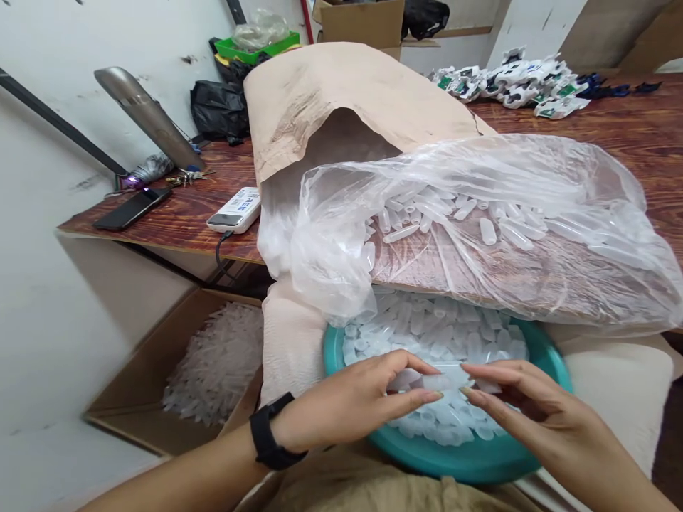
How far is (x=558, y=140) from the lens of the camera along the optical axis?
0.957 ft

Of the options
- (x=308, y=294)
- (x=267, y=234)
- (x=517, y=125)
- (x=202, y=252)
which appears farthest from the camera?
(x=517, y=125)

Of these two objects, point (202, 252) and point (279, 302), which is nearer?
point (279, 302)

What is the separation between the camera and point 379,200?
11.04 inches

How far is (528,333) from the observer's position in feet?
1.038

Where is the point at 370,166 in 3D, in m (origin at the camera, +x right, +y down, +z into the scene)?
(0.034, -0.143, 0.267)

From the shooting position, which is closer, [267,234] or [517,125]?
[267,234]

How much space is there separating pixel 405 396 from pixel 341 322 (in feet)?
0.437

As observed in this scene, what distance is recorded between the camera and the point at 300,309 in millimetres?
335

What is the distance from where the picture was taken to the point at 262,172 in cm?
30.9

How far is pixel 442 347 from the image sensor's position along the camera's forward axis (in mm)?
345

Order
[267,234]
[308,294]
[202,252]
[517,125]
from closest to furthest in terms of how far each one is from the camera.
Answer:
1. [308,294]
2. [267,234]
3. [202,252]
4. [517,125]

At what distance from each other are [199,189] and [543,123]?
0.905 m

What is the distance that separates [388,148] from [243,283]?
0.995 metres

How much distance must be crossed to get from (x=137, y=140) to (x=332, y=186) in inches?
24.27

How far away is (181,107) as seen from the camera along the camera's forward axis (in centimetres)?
66.9

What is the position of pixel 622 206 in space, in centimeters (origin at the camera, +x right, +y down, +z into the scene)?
(39.8, -9.4, 31.1)

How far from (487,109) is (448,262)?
0.775 m

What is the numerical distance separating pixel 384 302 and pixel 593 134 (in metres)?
0.718

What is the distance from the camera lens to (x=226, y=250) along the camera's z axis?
0.400 metres

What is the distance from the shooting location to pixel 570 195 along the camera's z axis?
0.316m

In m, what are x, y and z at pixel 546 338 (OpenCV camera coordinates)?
(0.281, 0.150, 0.304)

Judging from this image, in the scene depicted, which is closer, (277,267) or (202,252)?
(277,267)
